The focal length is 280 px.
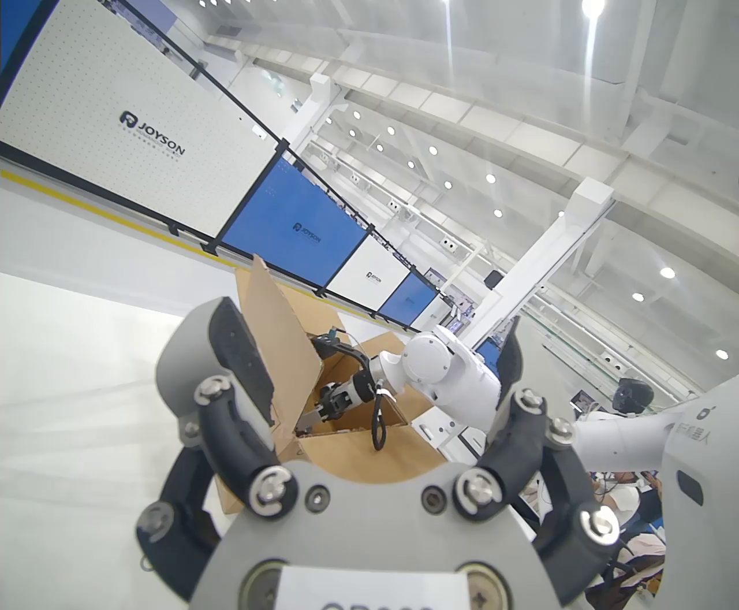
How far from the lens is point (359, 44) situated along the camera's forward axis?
25.441ft

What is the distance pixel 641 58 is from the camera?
487.6cm

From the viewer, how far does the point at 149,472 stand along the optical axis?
0.329 metres

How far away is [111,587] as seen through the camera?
0.732 ft

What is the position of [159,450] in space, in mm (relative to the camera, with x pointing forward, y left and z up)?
(357, 296, -197)

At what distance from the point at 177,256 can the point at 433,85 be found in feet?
29.241

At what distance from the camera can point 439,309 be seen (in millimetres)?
6821

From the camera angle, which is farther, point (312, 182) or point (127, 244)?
point (312, 182)

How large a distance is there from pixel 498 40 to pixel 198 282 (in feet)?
28.060

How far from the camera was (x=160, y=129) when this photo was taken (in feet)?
5.745

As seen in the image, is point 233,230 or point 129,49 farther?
point 233,230

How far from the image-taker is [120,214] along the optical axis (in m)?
1.911

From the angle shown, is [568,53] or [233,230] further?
[568,53]

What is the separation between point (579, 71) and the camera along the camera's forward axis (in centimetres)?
585.2

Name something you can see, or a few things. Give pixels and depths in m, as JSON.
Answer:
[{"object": "box", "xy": [346, 456], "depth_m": 0.355}]

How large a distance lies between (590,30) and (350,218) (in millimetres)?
6793

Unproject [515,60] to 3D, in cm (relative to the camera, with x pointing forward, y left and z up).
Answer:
(639.7, -342.0, 605.6)

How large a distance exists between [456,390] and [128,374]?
1.690 ft
